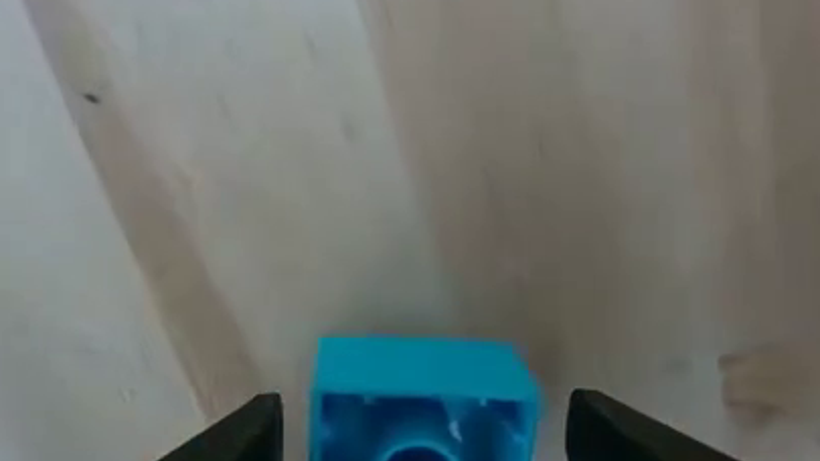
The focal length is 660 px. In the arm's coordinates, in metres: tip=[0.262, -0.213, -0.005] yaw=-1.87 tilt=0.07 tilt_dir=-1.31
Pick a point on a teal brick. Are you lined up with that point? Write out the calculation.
Teal brick: at (420, 453)
Spot straight below the gripper: (432, 418)
Gap right in the picture: about -0.004 m
Gap up in the picture: about 0.001 m
Picture right, in the arm's axes = (cos(yaw), sin(yaw)) = (cos(-1.87), sin(-1.87)) = (-0.295, -0.956)
Picture up, in the arm's axes = (-sin(yaw), cos(yaw)) = (0.956, -0.295)
Move = gap right * picture right + gap up * picture up = -0.004 * (-0.295, -0.956) + 0.001 * (0.956, -0.295) = (0.002, 0.004) m
Target = tip + move = (0.262, -0.213) + (0.002, 0.004) = (0.264, -0.209) m
Distance to move = sqrt(0.002^2 + 0.004^2) = 0.004 m
Lined up (within 0.02 m)? 0.004 < 0.02, so yes
